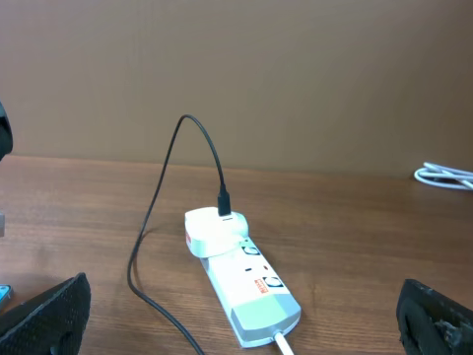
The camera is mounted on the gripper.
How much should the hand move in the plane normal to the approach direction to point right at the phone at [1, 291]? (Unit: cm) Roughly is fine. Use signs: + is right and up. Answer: [-25, -17]
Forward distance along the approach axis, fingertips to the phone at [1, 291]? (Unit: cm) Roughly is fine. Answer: 17
